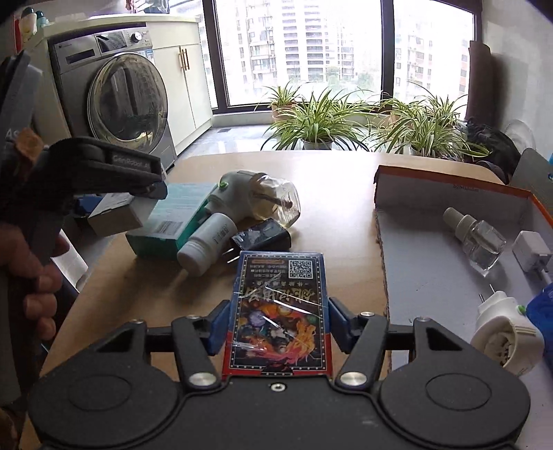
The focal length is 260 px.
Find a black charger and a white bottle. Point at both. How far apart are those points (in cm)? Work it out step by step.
Black charger: pixel (263, 237), depth ≈ 22.3 cm
White bottle: pixel (207, 242), depth ≈ 21.6 cm
Offset across the image ≈ 4.7 cm
Depth offset = 22.3 − 21.6 = 0.7 cm
Distance = √(offset across the image² + depth offset²) = √(4.7² + 0.7²) = 4.8 cm
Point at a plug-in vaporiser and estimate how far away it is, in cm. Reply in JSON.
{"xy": [256, 197], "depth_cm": 24.7}
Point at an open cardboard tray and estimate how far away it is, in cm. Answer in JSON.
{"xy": [449, 249], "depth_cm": 21.4}
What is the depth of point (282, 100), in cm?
136.9
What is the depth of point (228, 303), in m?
0.126
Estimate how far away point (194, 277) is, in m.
0.224
